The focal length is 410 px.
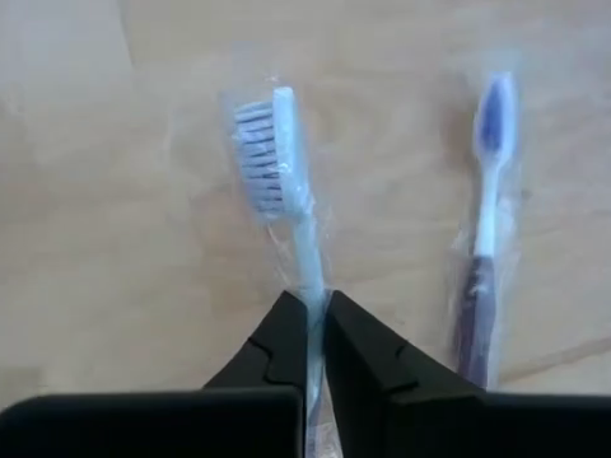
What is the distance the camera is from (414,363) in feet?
0.223

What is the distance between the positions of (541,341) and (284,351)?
0.429 feet

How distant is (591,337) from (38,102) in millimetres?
225

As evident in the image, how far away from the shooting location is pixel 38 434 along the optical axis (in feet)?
0.113

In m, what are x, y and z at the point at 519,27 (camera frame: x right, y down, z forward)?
(0.083, -0.078, 0.165)

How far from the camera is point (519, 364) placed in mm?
159

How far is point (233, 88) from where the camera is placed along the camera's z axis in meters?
0.152

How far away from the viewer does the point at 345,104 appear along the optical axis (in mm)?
156

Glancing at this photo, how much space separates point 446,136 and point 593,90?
0.204ft

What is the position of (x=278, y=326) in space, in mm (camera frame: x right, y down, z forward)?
(-6, 19, 82)

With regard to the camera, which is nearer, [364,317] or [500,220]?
[364,317]

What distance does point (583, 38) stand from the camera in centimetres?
16.8

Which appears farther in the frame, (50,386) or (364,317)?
(50,386)

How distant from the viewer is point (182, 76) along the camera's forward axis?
0.150 metres

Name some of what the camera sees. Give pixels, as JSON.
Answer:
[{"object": "white toothbrush", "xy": [279, 185]}]

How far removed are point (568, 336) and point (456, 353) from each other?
0.147 feet

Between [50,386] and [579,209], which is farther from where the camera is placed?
[579,209]

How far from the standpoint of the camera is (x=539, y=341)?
16.1 centimetres
